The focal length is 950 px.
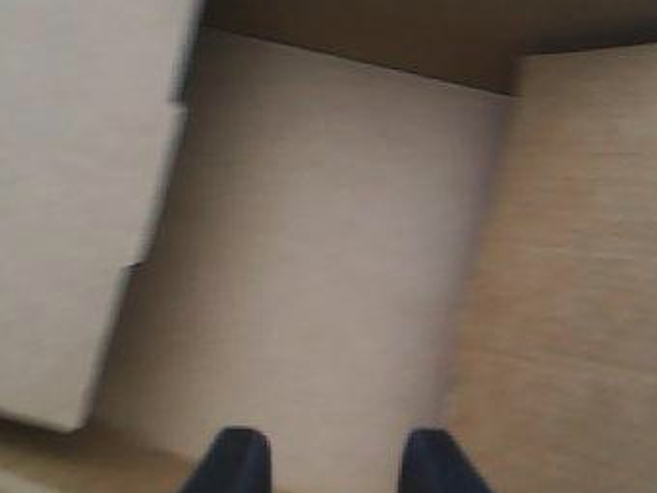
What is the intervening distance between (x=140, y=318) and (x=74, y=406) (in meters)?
0.112

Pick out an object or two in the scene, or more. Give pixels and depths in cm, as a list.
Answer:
- floor [325, 252]: 38.0 cm

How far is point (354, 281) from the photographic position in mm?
376

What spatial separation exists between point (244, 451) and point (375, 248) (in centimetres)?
27.0

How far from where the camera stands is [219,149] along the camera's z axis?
0.395 metres

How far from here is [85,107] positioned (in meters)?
0.279

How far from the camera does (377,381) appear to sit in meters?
0.367

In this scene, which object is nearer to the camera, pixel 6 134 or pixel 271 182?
pixel 6 134

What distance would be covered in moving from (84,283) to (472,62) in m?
0.162

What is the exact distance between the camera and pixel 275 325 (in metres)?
0.377

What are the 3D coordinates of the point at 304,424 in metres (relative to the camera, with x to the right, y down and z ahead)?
(-0.009, 0.069, 0.368)

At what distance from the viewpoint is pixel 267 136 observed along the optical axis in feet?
1.289

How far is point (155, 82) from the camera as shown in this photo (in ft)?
0.936

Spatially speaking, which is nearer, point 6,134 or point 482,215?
point 6,134

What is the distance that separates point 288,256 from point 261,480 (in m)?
0.277

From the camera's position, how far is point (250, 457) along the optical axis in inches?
4.24

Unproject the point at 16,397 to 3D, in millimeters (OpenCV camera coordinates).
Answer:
(-89, 43, 271)

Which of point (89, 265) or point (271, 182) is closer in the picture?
point (89, 265)
